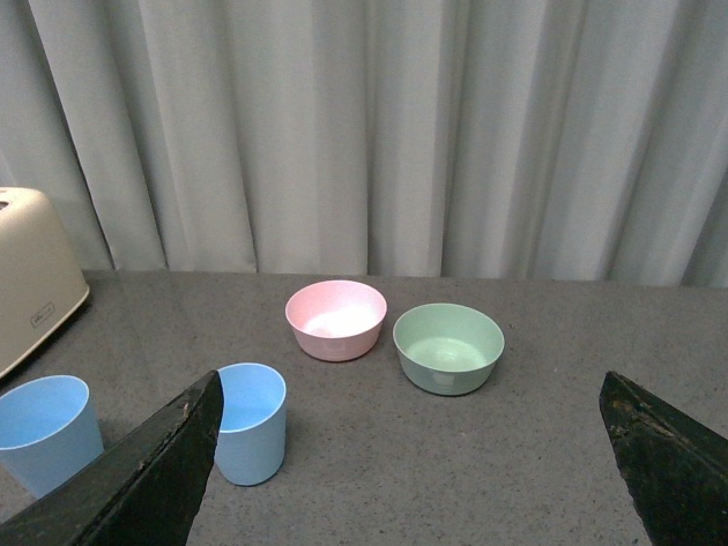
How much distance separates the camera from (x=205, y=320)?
0.601m

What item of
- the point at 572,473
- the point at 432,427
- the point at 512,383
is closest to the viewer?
the point at 572,473

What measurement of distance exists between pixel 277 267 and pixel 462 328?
1.034 feet

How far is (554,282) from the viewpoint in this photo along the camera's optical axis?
68.6 cm

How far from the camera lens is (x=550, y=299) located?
64.5 centimetres

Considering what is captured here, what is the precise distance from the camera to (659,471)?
81 millimetres

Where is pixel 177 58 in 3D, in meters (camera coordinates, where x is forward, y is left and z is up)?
(0.540, 0.219, 0.252)

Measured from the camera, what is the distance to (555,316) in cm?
60.7

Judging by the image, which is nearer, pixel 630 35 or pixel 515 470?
pixel 515 470

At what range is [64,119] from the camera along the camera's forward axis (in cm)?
61.3

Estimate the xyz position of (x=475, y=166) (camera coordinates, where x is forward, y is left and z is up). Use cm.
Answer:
(65.1, -15.7, 15.0)

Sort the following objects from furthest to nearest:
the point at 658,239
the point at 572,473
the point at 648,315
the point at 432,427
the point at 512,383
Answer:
the point at 658,239 → the point at 648,315 → the point at 512,383 → the point at 432,427 → the point at 572,473

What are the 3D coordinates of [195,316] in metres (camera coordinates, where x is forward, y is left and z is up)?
(0.609, 0.223, -0.058)

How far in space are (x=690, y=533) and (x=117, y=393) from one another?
528mm

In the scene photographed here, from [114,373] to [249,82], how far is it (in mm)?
385

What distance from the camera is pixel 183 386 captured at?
0.498 meters

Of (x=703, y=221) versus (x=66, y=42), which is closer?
(x=66, y=42)

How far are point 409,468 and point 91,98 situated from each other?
559 millimetres

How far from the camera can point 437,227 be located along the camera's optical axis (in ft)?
2.186

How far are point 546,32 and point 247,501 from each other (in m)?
0.587

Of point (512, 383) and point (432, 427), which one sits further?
point (512, 383)

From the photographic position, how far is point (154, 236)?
0.692 metres

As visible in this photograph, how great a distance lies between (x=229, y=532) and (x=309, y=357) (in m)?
0.215
